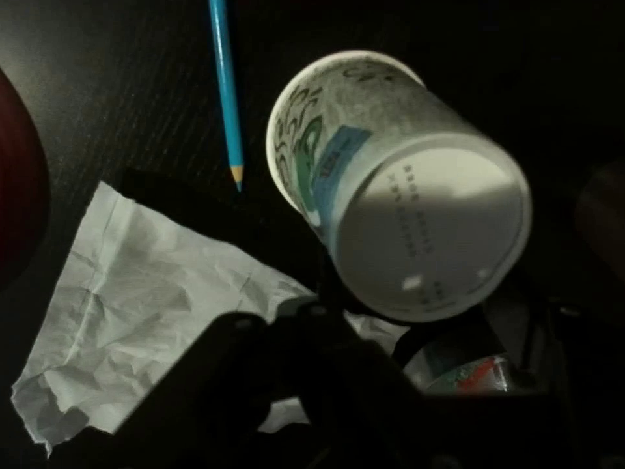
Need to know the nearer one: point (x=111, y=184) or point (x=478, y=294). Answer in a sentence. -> I'd say point (x=478, y=294).
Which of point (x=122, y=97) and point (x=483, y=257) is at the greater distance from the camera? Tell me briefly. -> point (x=122, y=97)
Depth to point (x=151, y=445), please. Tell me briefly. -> Roughly 8.1 cm.
